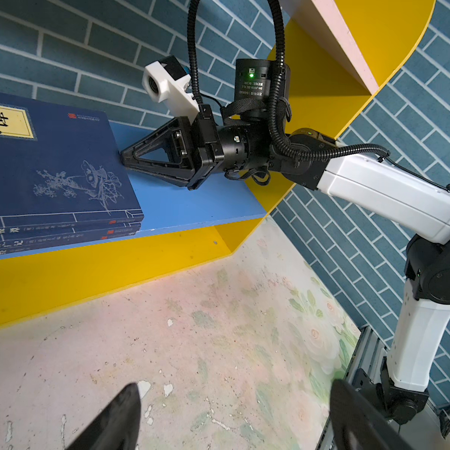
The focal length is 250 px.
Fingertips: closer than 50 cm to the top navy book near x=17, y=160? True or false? True.
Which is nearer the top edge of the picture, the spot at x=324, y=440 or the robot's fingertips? The robot's fingertips.
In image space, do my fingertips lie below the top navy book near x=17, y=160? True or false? True.
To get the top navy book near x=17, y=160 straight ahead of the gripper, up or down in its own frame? Up.
